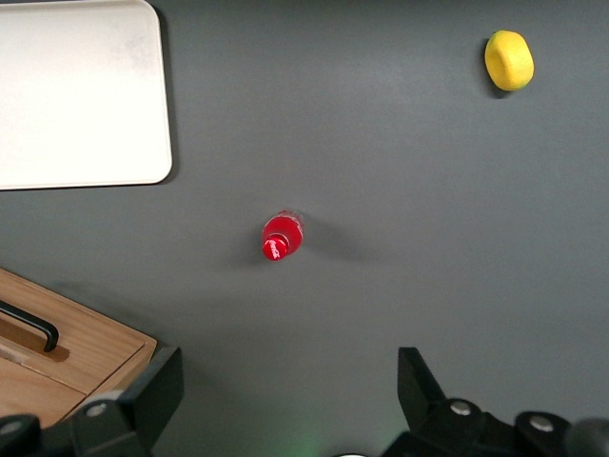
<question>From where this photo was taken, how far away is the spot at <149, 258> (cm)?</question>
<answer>About 61 cm</answer>
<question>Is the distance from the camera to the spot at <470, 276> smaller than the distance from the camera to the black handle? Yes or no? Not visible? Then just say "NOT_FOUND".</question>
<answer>No</answer>
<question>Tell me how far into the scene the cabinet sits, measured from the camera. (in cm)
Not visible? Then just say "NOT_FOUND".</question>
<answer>About 53 cm</answer>
